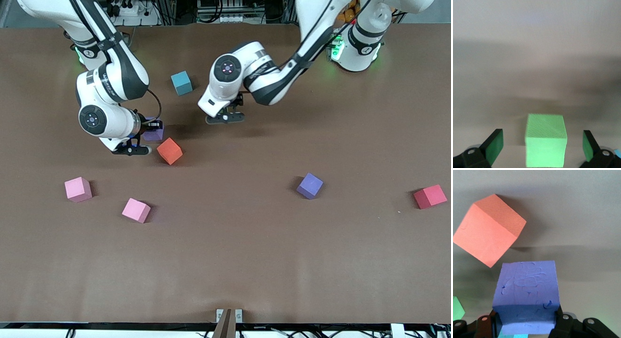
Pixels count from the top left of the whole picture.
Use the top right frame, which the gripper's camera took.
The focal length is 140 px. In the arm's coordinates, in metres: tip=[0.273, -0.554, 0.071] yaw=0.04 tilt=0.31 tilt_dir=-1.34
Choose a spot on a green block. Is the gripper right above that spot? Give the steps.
Green block: pixel (545, 144)
Spot straight below the gripper: (543, 130)
Gap right in the image ≈ 0.002 m
Gap up in the image ≈ -0.014 m
Image right, in the arm's axes = (cos(yaw), sin(yaw)) = (cos(0.04), sin(0.04)) = (0.999, 0.040)
Image up, in the arm's axes = (-sin(yaw), cos(yaw)) = (-0.040, 0.999)
Move = gap right × image right + gap up × image up = 0.002 × (0.999, 0.040) + (-0.014) × (-0.040, 0.999) = (0.003, -0.014) m
New position = tip + move = (0.273, -0.554) + (0.003, -0.014) = (0.276, -0.568) m
Distance to move = √(0.003² + (-0.014)²) = 0.014 m
Lined up (within 0.02 m)? 0.014 < 0.02, so yes
